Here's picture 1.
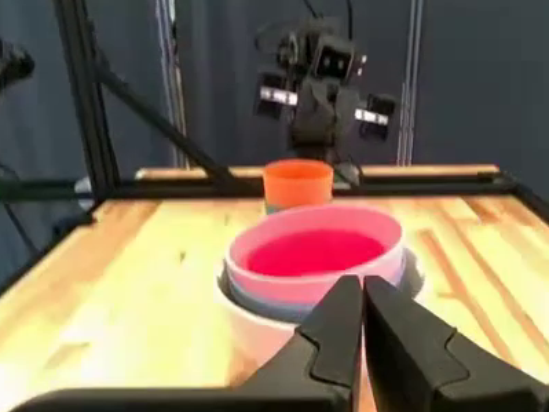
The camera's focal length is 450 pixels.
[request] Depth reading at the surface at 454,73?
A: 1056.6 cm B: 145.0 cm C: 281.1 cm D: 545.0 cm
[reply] B
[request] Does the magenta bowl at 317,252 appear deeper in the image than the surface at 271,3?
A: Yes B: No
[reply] B
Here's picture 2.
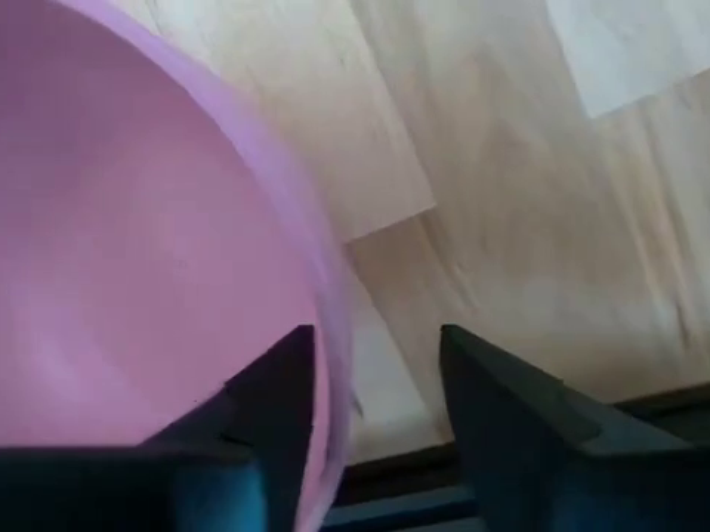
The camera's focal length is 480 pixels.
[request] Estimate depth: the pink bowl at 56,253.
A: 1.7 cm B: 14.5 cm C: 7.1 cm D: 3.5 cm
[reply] B
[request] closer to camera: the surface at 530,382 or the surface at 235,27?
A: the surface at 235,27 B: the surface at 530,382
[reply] B
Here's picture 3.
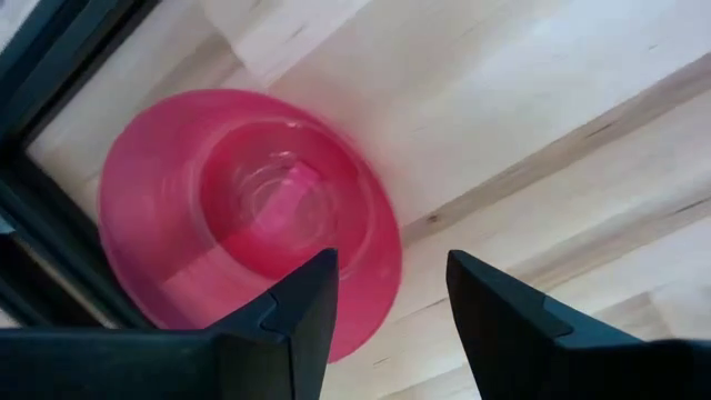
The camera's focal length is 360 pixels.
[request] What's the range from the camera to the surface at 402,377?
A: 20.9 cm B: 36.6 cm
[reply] A
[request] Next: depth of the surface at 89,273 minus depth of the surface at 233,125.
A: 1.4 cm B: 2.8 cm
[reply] B
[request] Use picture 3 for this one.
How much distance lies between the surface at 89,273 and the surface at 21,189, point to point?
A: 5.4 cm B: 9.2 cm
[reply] A
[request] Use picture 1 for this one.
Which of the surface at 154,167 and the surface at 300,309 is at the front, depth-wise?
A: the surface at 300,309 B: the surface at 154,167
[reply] A
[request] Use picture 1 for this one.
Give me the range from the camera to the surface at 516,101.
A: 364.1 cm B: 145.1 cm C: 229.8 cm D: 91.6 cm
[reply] B
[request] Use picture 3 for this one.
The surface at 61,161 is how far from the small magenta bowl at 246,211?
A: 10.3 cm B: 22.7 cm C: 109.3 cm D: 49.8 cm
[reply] A
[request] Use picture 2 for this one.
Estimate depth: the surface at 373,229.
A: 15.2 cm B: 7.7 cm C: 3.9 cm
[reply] A
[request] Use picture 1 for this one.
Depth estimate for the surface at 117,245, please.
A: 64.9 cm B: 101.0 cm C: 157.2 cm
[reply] A
